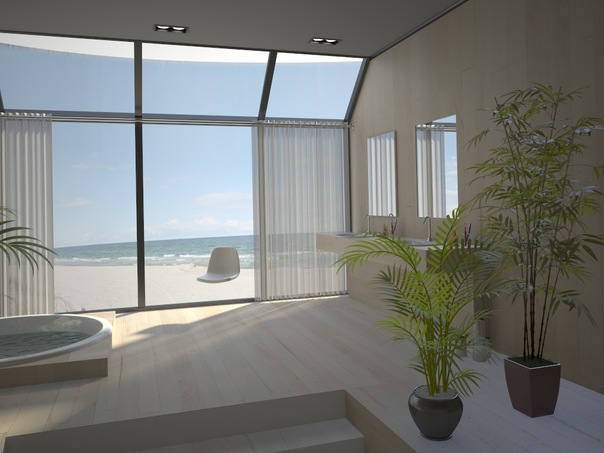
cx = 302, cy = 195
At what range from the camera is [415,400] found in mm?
2489

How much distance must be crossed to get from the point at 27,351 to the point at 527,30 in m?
4.41

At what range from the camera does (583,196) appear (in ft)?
9.27

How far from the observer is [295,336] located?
4456 millimetres

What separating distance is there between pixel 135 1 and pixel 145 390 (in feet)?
9.49

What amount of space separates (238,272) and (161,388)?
233 centimetres

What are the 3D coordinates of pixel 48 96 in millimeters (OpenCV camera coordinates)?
(-7047, -2740, 14490)

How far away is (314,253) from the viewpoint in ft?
20.2

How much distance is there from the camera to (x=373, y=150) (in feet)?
18.9

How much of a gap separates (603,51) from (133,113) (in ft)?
14.7

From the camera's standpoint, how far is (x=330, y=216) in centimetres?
629

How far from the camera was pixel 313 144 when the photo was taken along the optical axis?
623 cm

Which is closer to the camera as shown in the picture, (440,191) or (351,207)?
(440,191)

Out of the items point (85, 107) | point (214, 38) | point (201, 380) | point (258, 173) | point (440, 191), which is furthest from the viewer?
point (85, 107)

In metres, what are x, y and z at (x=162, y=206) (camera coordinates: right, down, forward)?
(-4.20, 0.33, 15.71)

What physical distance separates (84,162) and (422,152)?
1248cm

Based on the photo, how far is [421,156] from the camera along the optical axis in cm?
487

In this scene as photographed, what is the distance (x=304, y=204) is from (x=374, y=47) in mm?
1948

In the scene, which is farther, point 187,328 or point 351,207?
point 351,207

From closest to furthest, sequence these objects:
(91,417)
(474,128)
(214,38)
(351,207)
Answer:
1. (91,417)
2. (474,128)
3. (214,38)
4. (351,207)

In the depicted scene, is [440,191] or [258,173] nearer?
[440,191]

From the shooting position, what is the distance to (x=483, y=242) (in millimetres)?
2666

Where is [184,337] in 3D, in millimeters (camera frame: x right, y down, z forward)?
(-1013, 1228, 4517)
